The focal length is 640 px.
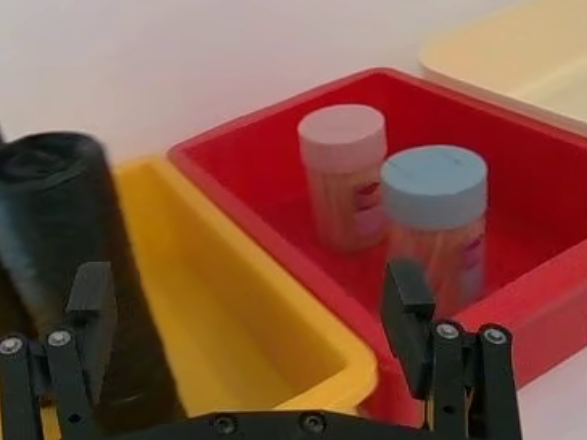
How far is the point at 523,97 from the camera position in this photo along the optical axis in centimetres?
59.7

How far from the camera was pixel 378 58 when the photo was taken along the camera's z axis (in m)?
0.560

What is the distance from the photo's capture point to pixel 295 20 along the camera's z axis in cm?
49.9

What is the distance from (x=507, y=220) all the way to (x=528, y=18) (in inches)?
9.93

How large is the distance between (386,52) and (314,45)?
80 millimetres

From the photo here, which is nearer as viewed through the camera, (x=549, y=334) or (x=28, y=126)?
(x=549, y=334)

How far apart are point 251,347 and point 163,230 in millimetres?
118

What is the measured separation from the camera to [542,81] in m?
0.610

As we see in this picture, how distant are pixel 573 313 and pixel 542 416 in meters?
0.051

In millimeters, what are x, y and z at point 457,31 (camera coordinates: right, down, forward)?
(135, -157, 538)

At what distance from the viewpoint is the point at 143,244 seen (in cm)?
43.5

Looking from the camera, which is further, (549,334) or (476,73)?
(476,73)

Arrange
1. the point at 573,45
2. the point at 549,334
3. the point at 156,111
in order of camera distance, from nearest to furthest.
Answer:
the point at 549,334
the point at 156,111
the point at 573,45

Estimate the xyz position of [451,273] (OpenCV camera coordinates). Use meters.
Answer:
(0.081, 0.028, 0.336)

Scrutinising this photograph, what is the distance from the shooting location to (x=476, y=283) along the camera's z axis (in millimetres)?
349

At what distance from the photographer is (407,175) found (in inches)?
12.78

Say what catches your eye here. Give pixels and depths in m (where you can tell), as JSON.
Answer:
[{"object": "yellow bin", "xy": [261, 317], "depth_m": 0.336}, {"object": "garbage bag", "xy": [57, 262]}]

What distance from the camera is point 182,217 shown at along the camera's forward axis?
399mm
